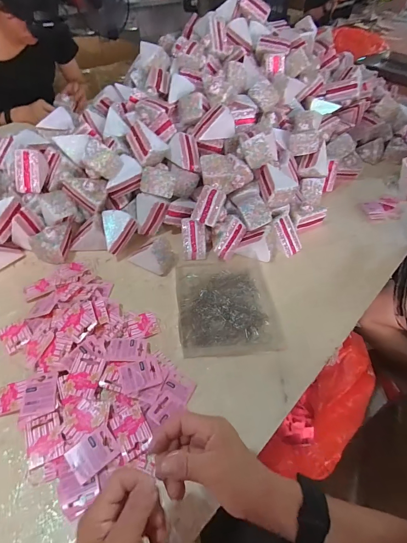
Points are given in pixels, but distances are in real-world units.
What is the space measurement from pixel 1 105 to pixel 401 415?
1.840 meters

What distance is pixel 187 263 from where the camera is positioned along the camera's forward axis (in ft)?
2.207

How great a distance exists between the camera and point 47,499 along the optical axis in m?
0.399

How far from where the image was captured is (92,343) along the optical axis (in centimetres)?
51.3

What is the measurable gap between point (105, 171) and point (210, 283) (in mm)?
319

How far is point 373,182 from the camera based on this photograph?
1026 millimetres

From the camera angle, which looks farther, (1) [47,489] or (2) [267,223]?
(2) [267,223]

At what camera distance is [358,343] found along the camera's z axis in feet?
2.263

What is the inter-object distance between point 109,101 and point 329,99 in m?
0.683

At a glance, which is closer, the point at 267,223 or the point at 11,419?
the point at 11,419

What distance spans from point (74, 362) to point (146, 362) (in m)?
0.110

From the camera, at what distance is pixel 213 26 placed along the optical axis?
89.8cm

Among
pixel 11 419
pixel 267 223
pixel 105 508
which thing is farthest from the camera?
pixel 267 223

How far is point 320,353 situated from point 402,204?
56.7 cm

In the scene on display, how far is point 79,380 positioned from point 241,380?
0.836ft

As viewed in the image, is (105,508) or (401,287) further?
(401,287)

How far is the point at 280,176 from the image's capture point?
2.251 feet

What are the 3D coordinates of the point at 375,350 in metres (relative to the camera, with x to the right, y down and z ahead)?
(0.643, 0.294, 1.170)

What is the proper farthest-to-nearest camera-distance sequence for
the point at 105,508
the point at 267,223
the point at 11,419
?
the point at 267,223 > the point at 11,419 > the point at 105,508

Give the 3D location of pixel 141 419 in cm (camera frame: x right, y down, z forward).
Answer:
(-8.9, 21.5, 45.4)

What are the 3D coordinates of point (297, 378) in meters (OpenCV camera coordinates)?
(0.159, 0.182, 0.531)

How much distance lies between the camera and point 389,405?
3.882 ft

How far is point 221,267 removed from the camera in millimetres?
679
